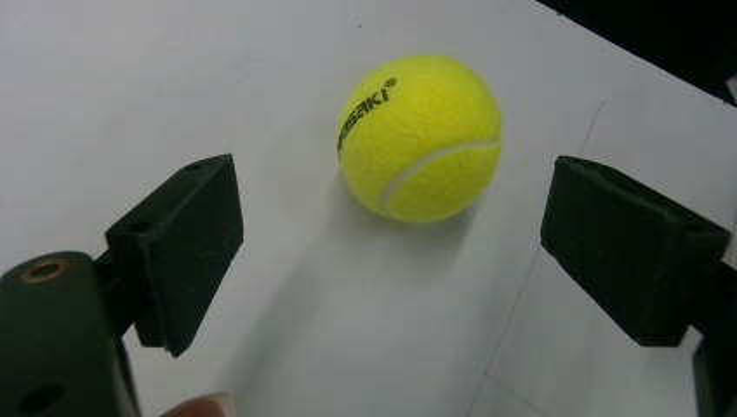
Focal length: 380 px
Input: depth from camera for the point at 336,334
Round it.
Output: 0.15 m
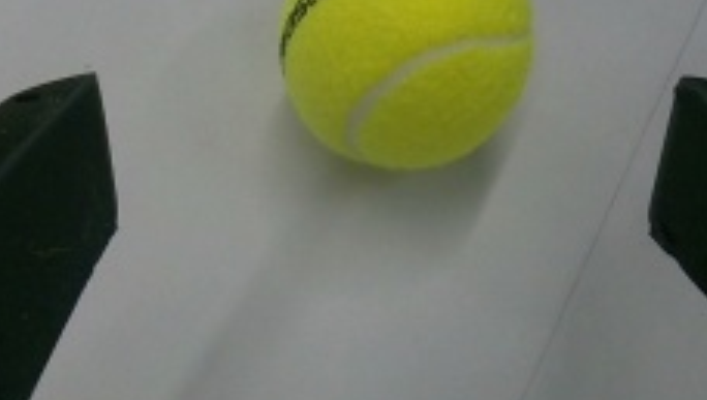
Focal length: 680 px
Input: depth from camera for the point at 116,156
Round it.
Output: 0.19 m
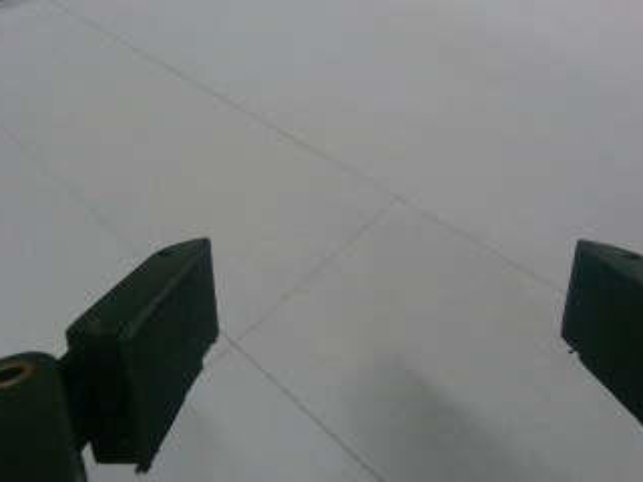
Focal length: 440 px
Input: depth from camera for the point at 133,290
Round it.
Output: 0.07 m
